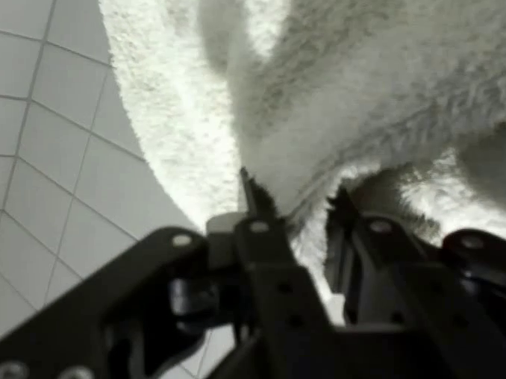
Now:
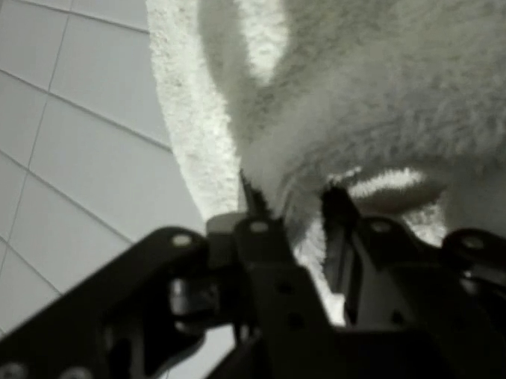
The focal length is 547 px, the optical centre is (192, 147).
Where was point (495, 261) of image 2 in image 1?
on the gripper
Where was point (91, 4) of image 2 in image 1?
hidden
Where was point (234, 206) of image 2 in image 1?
moved
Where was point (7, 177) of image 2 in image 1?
[56, 194]
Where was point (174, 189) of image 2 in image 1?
hidden
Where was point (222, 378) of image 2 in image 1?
on the gripper
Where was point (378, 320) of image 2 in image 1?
on the gripper
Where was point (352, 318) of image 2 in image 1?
on the gripper
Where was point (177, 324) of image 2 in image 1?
on the gripper
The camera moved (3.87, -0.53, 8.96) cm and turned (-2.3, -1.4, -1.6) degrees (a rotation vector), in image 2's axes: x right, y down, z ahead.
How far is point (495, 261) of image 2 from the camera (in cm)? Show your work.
In image 1: it moves with the camera, so can't triangulate
Estimated depth ≈ 11.3 cm
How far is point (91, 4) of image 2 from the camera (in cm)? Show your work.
In image 1: hidden, so can't triangulate
Estimated depth ≈ 45.7 cm
